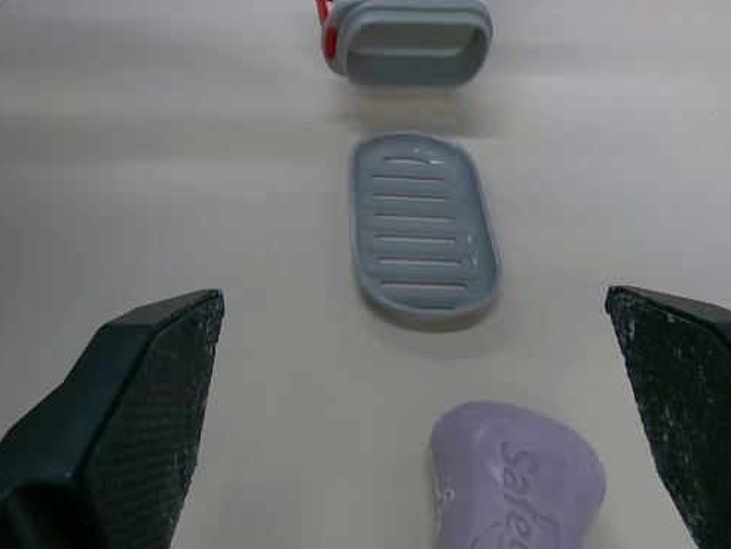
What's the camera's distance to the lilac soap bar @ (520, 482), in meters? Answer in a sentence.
From the lens, the lilac soap bar @ (520, 482) is about 0.15 m away.
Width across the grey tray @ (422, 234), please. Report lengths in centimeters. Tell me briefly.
The breadth of the grey tray @ (422, 234) is about 6 cm.
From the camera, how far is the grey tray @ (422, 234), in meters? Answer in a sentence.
Measured from the camera, the grey tray @ (422, 234) is 0.23 m away.
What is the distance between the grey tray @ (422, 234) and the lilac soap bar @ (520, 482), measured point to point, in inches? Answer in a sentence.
In the real scene, the grey tray @ (422, 234) and the lilac soap bar @ (520, 482) are separated by 4 in, point to point.
